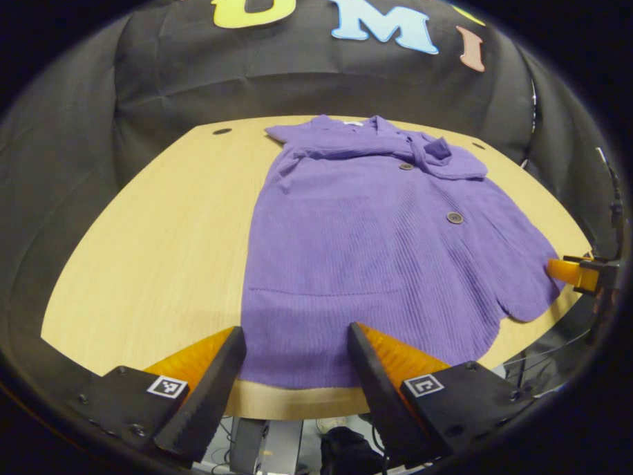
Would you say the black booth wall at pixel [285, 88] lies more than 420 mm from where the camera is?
yes

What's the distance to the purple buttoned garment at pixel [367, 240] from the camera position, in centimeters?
around 24.3 cm

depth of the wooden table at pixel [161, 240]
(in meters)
around 0.239 m

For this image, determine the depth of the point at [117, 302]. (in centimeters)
around 16.5 cm

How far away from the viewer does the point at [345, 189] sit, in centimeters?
around 31.5 cm

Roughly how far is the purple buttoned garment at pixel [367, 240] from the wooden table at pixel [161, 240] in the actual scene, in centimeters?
around 26.1 cm

